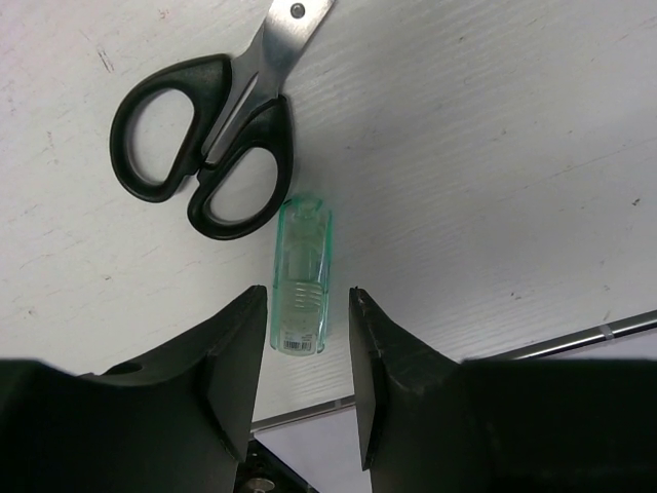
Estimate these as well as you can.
From where the picture was taken, the black-handled scissors at column 269, row 128 is about 14 cm away.
In camera coordinates, the pale green tube at column 300, row 272 has a depth of 17 cm.
The black-handled scissors at column 269, row 128 and the pale green tube at column 300, row 272 sit about 6 cm from each other.
